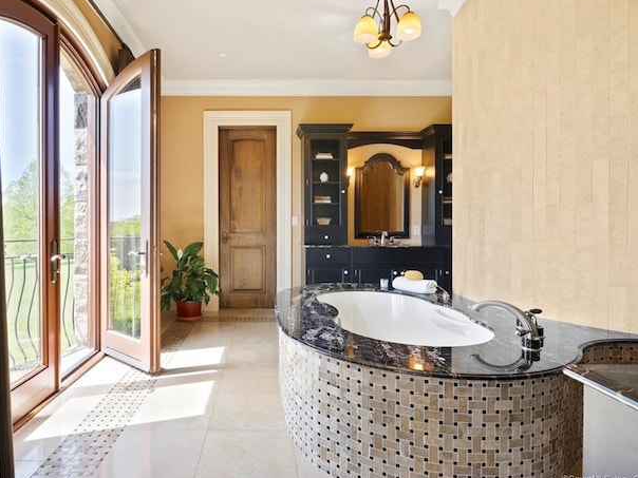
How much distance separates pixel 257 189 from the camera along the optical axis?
15.9ft

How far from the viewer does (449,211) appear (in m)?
4.46

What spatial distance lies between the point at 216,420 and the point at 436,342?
4.70 ft

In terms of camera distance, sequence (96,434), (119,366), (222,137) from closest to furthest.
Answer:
(96,434), (119,366), (222,137)

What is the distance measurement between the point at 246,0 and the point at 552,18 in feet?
7.02

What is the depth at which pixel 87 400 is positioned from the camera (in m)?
2.45

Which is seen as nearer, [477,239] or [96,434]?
[96,434]

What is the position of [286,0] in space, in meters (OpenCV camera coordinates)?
(-0.25, -1.85, 2.87)

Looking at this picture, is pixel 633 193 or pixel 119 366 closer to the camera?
pixel 633 193

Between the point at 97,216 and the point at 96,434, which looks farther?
the point at 97,216

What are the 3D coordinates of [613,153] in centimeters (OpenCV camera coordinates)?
(139, -40, 176)

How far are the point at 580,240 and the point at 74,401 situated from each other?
3138 millimetres

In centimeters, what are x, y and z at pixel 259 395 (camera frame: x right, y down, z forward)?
(-40, 105, 252)

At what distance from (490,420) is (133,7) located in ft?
12.1

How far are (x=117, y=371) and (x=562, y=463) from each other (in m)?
2.90

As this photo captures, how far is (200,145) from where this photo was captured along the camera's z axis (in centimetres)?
468

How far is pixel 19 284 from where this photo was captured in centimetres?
238

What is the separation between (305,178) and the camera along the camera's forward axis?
4503 millimetres

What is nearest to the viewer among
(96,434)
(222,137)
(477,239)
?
(96,434)

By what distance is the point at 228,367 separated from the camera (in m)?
2.99

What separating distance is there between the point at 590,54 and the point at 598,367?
165 cm

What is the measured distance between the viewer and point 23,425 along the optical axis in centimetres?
212

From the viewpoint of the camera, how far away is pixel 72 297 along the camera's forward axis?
12.2 ft
